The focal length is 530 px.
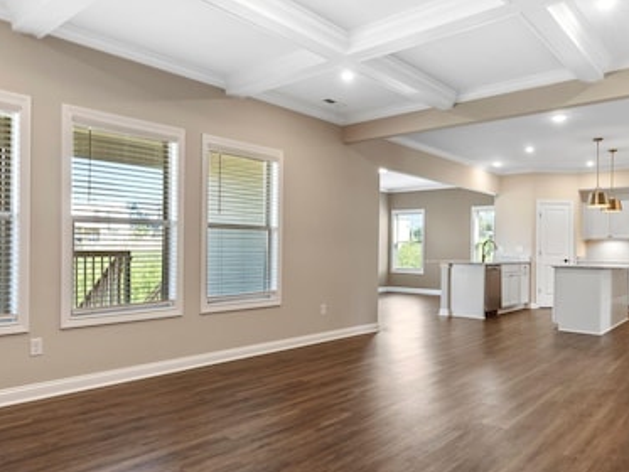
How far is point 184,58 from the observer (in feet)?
15.2

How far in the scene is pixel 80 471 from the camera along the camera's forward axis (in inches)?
105

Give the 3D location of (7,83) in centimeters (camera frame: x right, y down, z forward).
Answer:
(-212, -106, 384)

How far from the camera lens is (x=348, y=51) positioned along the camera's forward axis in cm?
403

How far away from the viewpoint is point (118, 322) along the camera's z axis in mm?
4414

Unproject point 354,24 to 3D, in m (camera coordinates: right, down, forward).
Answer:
(0.31, -1.55, 3.89)

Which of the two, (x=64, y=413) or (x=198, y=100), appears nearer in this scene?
(x=64, y=413)

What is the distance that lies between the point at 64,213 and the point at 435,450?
316 cm

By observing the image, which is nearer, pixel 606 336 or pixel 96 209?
pixel 96 209

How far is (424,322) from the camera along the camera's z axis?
25.7ft

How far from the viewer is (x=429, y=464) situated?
267 cm

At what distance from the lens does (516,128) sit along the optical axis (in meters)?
6.61

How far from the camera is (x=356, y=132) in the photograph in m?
6.37

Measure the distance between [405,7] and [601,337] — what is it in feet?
16.6

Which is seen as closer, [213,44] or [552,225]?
[213,44]

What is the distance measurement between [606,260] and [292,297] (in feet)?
23.0

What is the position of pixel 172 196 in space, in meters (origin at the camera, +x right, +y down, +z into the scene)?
(-1.26, -0.35, 4.83)

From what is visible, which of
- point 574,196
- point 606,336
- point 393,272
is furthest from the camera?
point 393,272

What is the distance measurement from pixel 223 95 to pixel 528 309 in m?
7.08

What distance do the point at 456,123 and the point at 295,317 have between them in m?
2.73

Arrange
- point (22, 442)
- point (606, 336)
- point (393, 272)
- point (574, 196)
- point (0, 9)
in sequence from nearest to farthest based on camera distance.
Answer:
point (22, 442) < point (0, 9) < point (606, 336) < point (574, 196) < point (393, 272)

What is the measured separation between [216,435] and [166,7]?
2.82 metres

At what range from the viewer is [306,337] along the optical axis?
19.8ft
